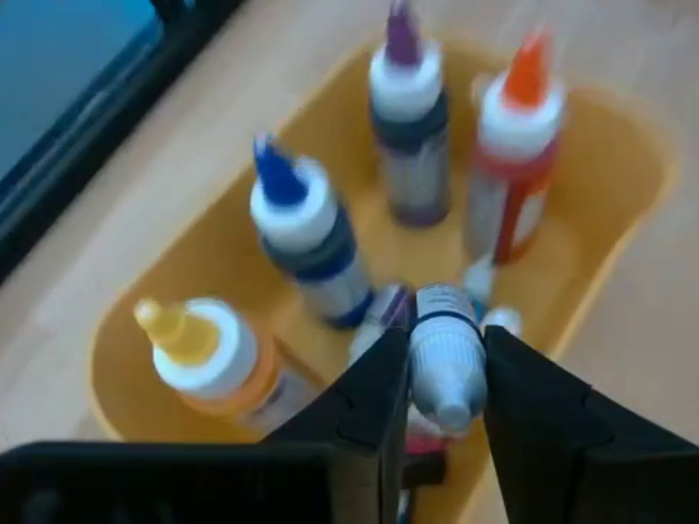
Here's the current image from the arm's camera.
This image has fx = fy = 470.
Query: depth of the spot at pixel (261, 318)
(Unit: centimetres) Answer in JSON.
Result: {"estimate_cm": 23.9}
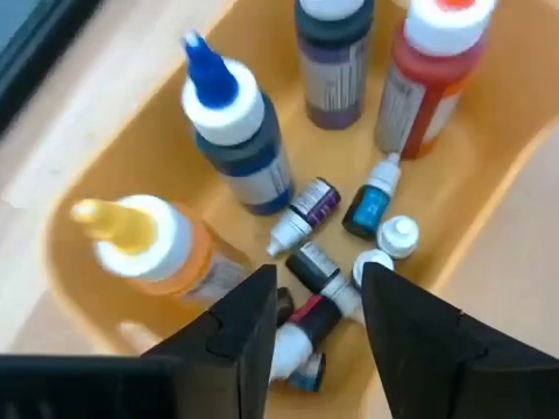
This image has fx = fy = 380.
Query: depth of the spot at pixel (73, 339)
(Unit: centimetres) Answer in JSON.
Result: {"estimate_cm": 21.0}
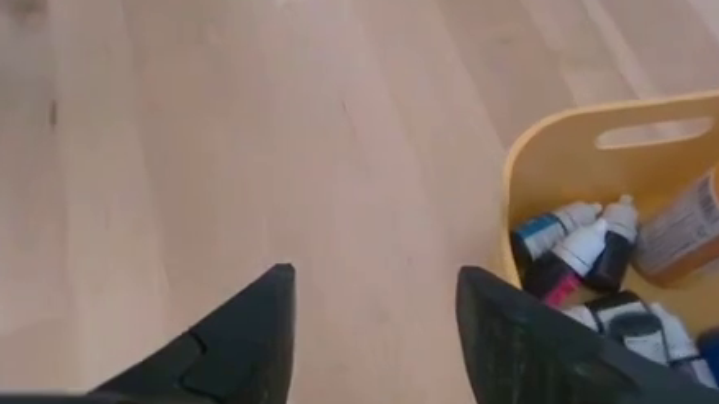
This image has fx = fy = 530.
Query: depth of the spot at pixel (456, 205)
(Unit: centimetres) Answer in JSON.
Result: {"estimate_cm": 27.5}
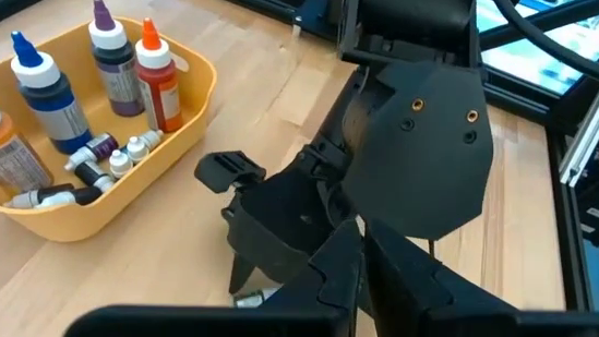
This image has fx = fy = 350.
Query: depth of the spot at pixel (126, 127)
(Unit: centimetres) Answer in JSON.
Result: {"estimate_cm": 38.1}
